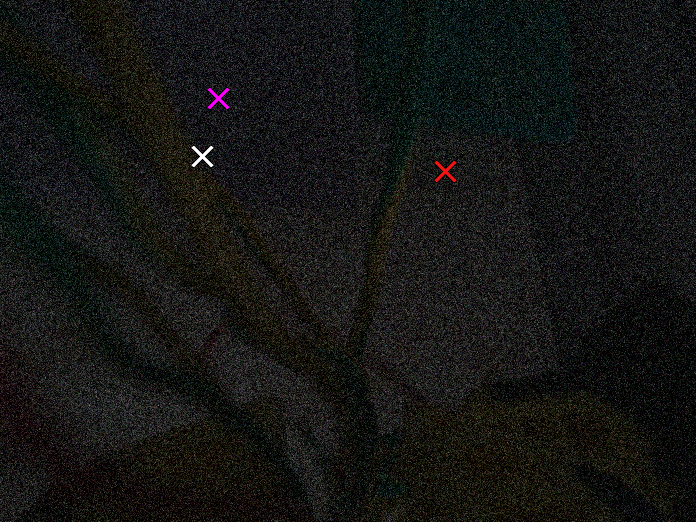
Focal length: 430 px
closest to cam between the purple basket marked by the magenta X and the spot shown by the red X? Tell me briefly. Going with the purple basket marked by the magenta X.
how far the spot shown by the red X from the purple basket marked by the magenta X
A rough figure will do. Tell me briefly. About 28 centimetres.
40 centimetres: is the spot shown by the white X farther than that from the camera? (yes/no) no
